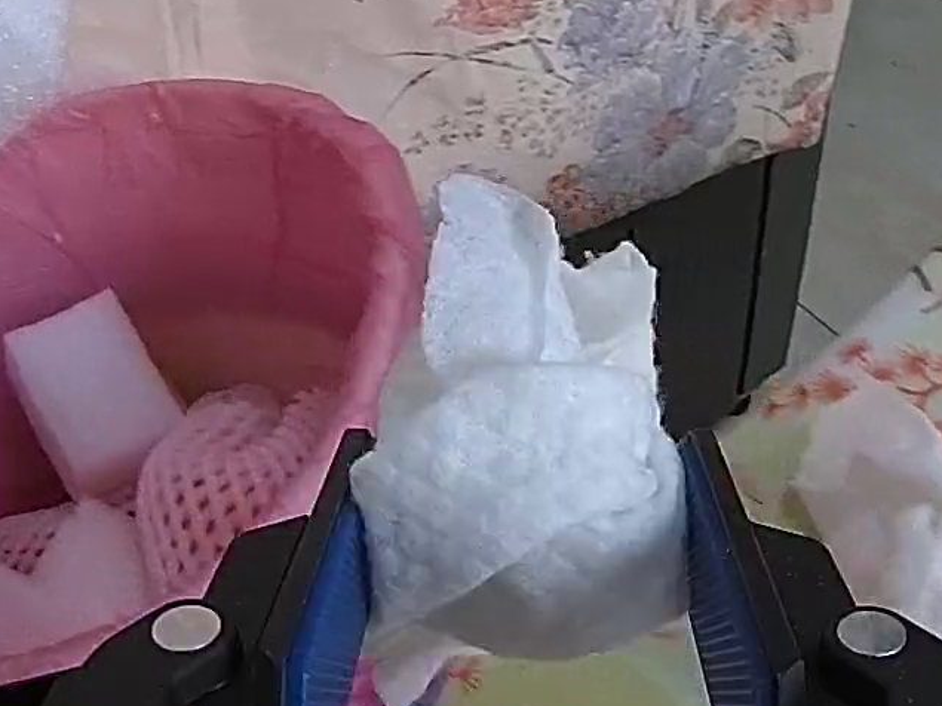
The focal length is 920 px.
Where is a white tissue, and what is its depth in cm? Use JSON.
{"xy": [522, 484], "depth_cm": 9.5}
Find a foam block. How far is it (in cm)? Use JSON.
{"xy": [94, 396], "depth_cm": 31.6}
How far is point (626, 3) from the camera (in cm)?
49.2
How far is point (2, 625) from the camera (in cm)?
23.3
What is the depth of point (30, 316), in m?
0.355
